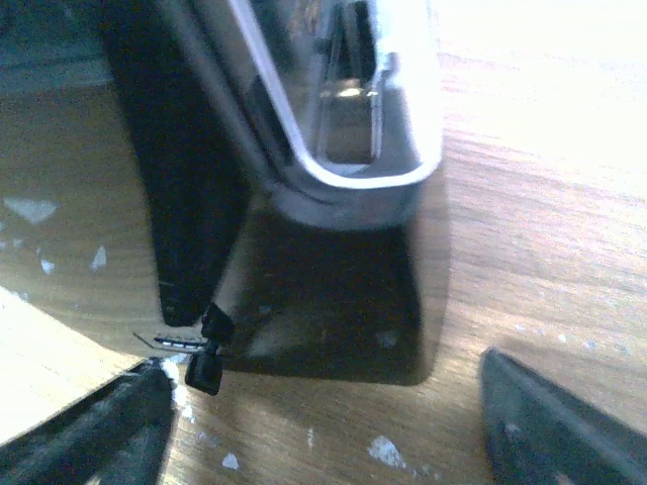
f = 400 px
How far away does the spot at x=157, y=461 sit from the point where this was shot?
A. 1.2 inches B. 3.4 inches C. 2.0 inches
=> B
What's the z-distance of the spot at x=437, y=75 from the camera?
A. 0.9 inches B. 6.2 inches C. 1.8 inches D. 3.3 inches
=> B
Let me know the depth of the spot at x=462, y=306.
A. 10.8 inches B. 6.8 inches C. 4.3 inches
=> C
